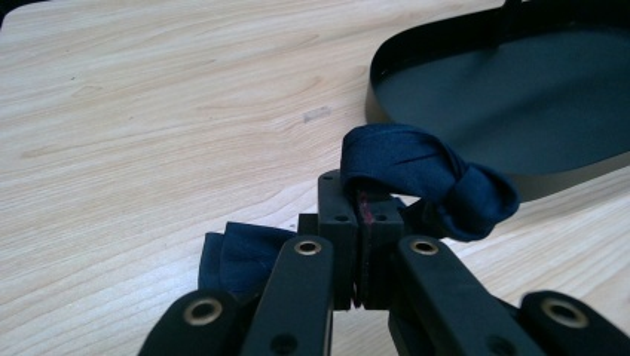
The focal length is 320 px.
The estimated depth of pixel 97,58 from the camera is twenty-eight centimetres.
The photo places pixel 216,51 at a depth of twenty-nine centimetres.
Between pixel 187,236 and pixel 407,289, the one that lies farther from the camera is pixel 187,236.
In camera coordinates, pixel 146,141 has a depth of twenty-two centimetres.
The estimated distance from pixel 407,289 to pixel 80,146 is twenty-four centimetres.
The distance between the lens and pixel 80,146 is twenty-two centimetres.
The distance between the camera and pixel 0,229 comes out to eighteen centimetres.
